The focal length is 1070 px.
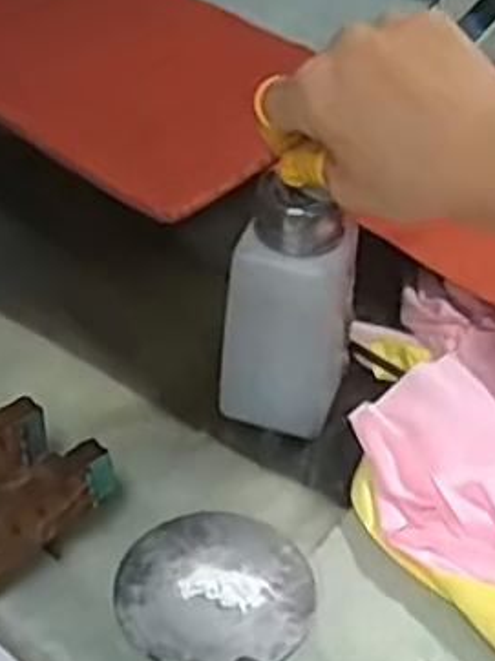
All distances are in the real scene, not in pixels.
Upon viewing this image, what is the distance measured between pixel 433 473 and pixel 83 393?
19.1cm

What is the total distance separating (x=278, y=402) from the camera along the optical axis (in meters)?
0.514

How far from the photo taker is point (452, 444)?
1.610 ft

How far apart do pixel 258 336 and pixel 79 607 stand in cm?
14.7

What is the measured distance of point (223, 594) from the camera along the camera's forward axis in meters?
0.452

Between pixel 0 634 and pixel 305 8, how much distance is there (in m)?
0.557

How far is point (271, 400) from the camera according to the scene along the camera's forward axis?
1.688 ft

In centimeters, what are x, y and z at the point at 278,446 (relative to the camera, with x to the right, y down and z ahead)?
(1.6, 5.9, 53.2)

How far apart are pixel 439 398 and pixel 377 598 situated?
0.102 m

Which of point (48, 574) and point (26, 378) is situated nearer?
point (48, 574)

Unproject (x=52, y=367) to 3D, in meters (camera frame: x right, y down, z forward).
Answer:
(-0.105, 0.021, 0.575)

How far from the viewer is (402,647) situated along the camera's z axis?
44.5 centimetres

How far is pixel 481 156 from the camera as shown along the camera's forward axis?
1.180ft

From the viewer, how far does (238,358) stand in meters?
0.501

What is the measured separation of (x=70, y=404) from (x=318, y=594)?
17.3 centimetres

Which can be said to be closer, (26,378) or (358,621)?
(358,621)

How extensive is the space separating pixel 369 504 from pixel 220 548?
2.89 inches

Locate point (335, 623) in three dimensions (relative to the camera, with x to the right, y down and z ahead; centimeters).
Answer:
(3.8, 12.7, 45.1)

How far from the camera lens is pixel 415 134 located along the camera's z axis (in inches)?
14.69

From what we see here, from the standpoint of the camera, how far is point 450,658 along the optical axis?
0.441 m
